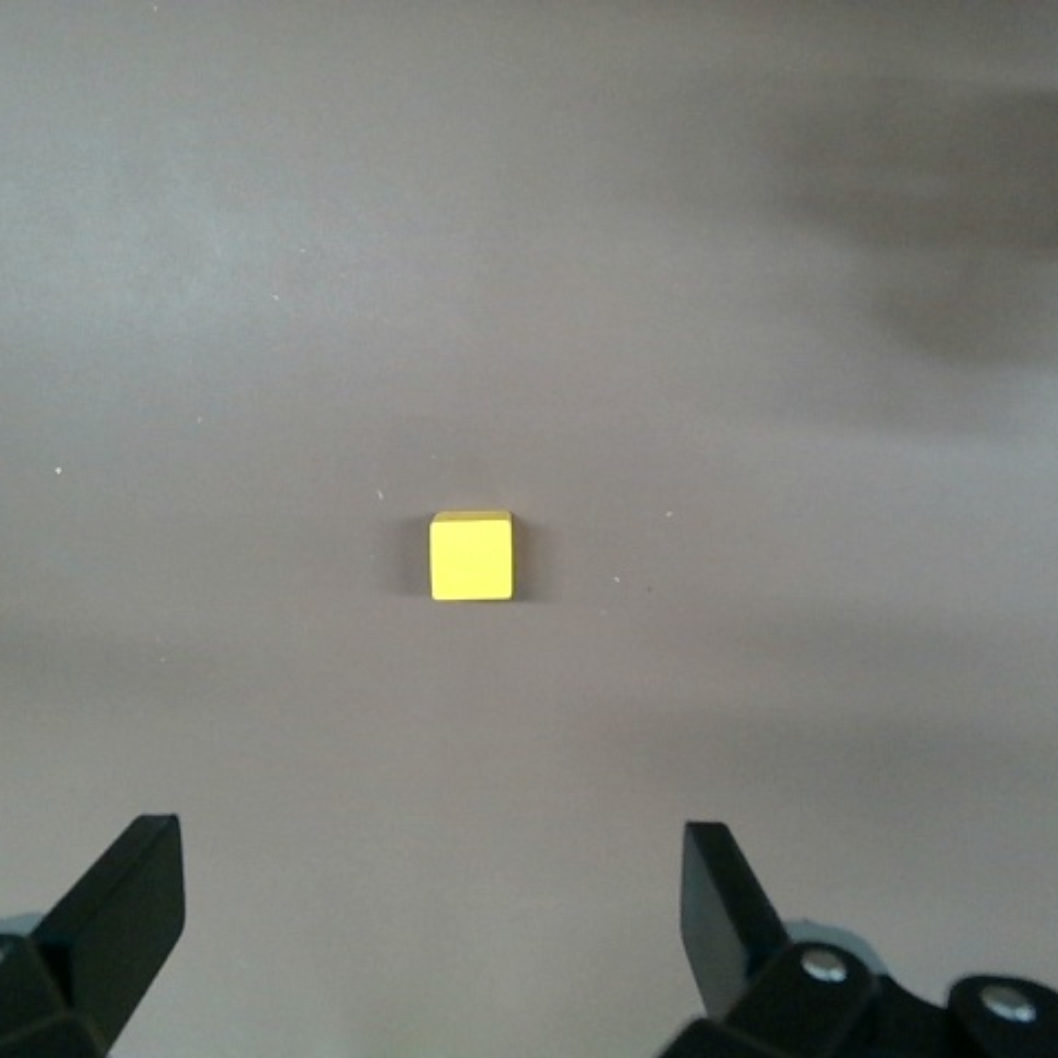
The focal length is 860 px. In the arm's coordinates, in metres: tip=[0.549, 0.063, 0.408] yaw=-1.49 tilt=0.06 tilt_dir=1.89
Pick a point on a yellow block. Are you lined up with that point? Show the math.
Yellow block: at (470, 541)
Where the gripper would land: (506, 553)
Error right in the image ~ -0.021 m
Error up in the image ~ 0.008 m
Image right, in the arm's axes = (cos(yaw), sin(yaw)) = (cos(-1.49), sin(-1.49)) = (0.081, -0.997)
Image up, in the arm's axes = (-sin(yaw), cos(yaw)) = (0.997, 0.081)
Move = error right * image right + error up * image up = -0.021 * (0.081, -0.997) + 0.008 * (0.997, 0.081) = (0.006, 0.022) m
Target = tip + move = (0.549, 0.063) + (0.006, 0.022) = (0.555, 0.085) m
Length of the move = sqrt(0.006**2 + 0.022**2) = 0.023 m
Lined up (within 0.02 m)? 0.023 >= 0.02, so no
